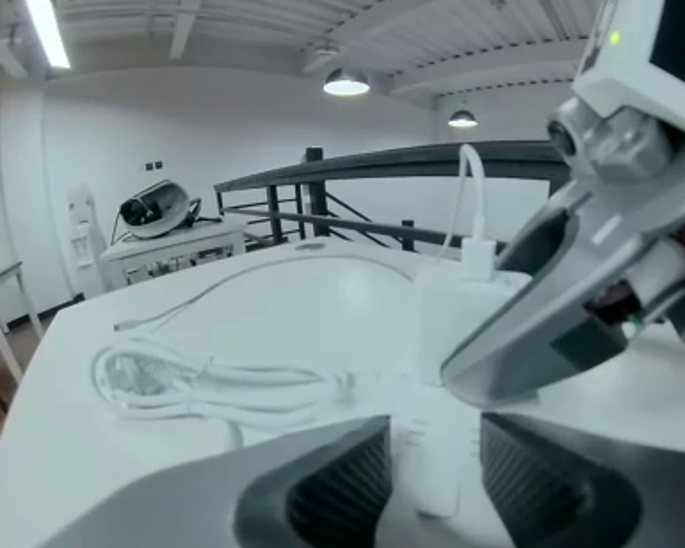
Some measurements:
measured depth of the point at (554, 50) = 2.13 m
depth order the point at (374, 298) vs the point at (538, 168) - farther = The point at (538, 168)
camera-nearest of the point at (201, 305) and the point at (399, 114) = The point at (201, 305)
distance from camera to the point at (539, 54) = 2.28 m
